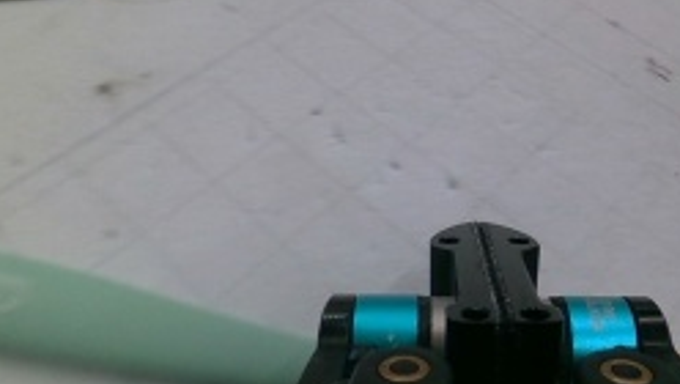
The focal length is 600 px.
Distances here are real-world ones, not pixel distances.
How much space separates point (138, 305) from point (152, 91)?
2.36 inches

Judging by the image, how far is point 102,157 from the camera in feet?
0.48

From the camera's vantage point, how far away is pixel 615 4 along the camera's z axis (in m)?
0.18

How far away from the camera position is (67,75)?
16.3 centimetres

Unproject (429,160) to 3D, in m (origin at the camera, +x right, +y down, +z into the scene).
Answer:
(0.022, -0.007, 0.143)

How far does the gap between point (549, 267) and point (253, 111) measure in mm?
81

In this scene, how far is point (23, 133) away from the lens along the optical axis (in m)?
0.15

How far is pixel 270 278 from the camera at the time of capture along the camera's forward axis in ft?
0.41

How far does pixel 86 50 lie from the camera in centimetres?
16.8

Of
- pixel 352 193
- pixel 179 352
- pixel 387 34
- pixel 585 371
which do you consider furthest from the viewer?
pixel 387 34

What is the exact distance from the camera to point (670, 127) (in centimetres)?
14.7

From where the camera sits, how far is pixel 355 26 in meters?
0.17

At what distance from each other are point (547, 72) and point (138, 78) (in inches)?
4.21

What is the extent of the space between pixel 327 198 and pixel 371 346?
61 millimetres

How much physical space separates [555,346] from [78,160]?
117 mm

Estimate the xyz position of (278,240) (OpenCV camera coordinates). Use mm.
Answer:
(-13, 11, 131)

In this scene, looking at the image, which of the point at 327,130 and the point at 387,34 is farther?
the point at 387,34

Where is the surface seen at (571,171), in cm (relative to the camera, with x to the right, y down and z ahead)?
(5.6, -0.5, 14.0)

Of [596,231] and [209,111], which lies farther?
[209,111]

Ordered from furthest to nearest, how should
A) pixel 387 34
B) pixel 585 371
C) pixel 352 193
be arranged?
pixel 387 34 → pixel 352 193 → pixel 585 371

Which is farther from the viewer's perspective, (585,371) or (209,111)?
(209,111)

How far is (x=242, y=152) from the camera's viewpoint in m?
0.15

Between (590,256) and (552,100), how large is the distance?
0.05 m
